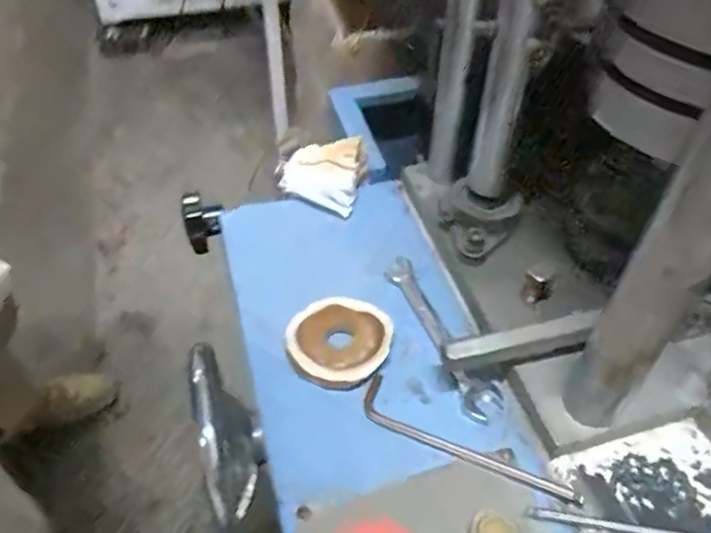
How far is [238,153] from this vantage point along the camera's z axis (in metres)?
2.14

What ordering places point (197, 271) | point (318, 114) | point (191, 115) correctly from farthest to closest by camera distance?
point (191, 115), point (197, 271), point (318, 114)

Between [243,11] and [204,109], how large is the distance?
0.42 meters

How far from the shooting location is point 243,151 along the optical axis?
7.027 feet

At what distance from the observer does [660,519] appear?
340 mm

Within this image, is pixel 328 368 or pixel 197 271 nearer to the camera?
pixel 328 368

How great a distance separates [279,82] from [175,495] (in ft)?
3.35

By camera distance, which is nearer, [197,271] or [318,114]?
[318,114]

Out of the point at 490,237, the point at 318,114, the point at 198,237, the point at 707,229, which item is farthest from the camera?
the point at 318,114

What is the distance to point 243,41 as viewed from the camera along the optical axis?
2.25 m

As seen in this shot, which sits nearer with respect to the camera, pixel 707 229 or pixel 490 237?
pixel 707 229

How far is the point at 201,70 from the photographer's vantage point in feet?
7.38

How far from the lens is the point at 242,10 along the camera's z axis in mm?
2260

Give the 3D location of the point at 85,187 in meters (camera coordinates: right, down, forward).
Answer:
(-0.863, -0.254, 1.904)

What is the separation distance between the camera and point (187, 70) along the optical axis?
2239 millimetres

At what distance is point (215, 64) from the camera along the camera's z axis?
2.25m

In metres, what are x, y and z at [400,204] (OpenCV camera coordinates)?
(0.040, -0.055, 0.530)

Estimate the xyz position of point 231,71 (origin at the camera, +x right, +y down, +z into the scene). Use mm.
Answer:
(-468, -737, 2253)

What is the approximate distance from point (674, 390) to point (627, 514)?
0.09m

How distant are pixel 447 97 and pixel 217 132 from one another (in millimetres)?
1803

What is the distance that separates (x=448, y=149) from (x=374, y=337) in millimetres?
174

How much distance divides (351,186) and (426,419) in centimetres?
21.6

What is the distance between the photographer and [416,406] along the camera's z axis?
1.287 ft
